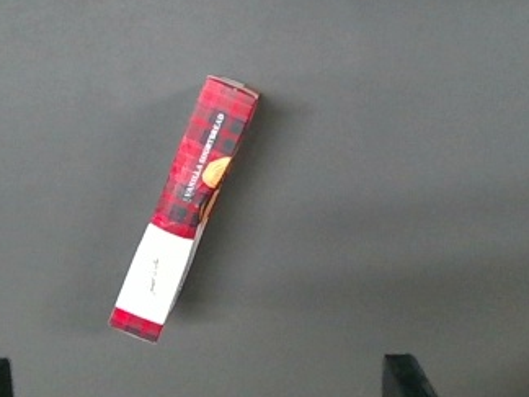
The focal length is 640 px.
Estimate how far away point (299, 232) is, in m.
0.563
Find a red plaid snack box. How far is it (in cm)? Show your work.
Pixel: (226, 107)
Endpoints: (132, 334), (235, 82)
Size in pixels = sqrt((235 - 132)**2 + (334 - 82)**2) = 272 px
Physical size ~ 21.9 cm
Distance from the camera = focal length * physical size / size in pixels = 640 * 21.9 / 272 = 51.5 cm
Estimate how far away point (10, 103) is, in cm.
55.7
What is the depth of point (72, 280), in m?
0.576
